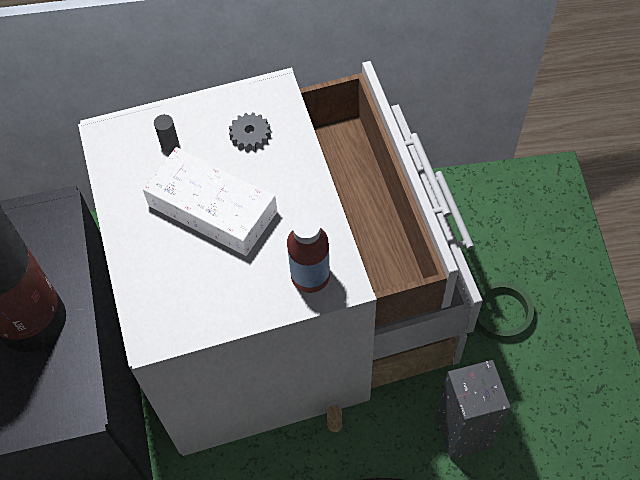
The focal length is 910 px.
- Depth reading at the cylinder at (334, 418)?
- 1329 millimetres
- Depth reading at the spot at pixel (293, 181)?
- 1166 millimetres
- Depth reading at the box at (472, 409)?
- 1192 millimetres
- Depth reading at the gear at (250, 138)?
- 1184 millimetres
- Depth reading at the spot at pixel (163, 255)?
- 1120 millimetres
